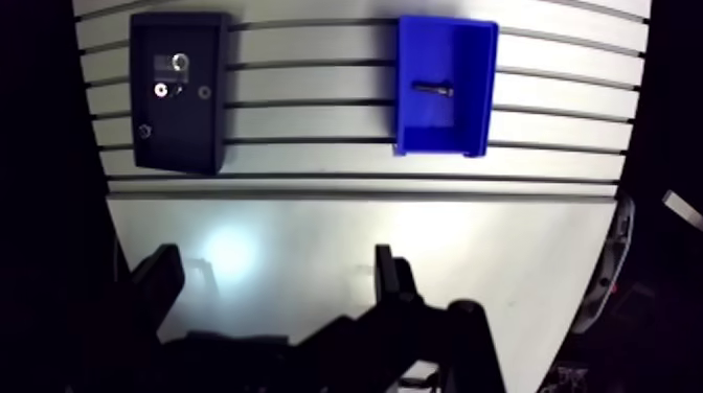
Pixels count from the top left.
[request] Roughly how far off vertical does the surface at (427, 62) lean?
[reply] 88 deg
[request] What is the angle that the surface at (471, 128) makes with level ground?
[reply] 83 deg
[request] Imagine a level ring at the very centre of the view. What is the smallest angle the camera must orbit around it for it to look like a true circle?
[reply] 26 deg
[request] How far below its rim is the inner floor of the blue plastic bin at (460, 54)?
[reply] 76 millimetres
